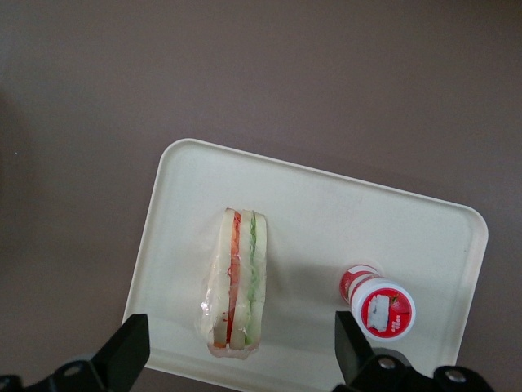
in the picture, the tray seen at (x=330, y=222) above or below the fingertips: above
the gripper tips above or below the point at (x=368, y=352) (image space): above
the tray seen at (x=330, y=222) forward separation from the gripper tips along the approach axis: 19.4 centimeters
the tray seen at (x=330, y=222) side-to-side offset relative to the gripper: 8.9 centimeters right
